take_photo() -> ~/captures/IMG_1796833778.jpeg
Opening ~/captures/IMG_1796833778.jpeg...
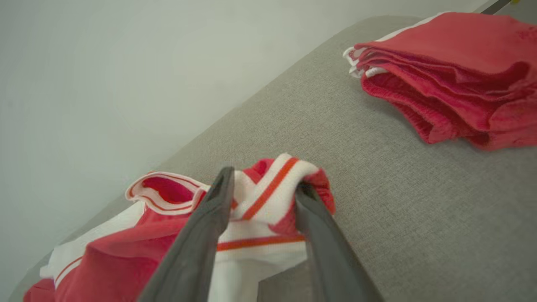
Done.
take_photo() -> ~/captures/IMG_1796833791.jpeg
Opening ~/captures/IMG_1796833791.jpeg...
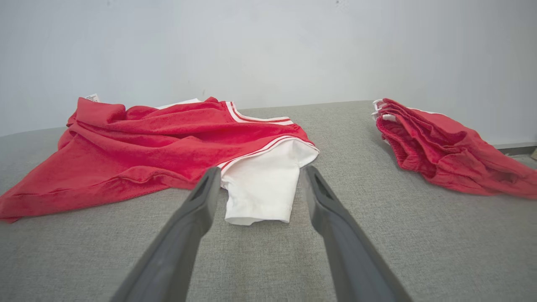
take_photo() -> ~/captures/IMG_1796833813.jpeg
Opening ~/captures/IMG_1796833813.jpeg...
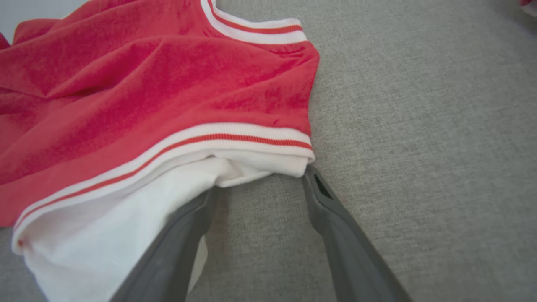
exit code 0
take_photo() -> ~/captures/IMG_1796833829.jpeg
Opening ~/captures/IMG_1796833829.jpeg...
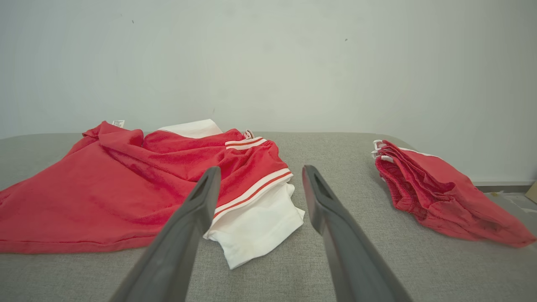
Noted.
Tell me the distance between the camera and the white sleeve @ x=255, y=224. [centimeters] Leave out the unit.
22.7
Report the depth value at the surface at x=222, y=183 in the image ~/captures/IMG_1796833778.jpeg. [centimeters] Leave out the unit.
9.8
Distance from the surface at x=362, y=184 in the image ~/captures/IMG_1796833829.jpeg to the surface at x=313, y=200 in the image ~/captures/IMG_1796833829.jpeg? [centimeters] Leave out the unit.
24.9
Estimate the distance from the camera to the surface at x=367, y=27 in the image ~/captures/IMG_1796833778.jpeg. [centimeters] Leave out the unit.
34.3
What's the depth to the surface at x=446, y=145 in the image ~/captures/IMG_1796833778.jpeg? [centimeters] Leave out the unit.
15.4
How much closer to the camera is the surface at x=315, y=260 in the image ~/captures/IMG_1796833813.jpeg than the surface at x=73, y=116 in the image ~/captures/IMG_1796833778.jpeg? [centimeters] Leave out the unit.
37.0
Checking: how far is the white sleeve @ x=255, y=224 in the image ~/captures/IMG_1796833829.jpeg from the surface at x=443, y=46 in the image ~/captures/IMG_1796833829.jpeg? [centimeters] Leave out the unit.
74.6
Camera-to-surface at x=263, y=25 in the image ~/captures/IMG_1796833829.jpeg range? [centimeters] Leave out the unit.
54.7
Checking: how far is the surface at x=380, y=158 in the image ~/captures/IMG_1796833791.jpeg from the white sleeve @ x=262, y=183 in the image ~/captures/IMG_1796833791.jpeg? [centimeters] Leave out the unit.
16.5
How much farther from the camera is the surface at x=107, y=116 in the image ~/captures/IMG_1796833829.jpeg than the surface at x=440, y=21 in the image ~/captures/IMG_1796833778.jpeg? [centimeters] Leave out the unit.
46.4
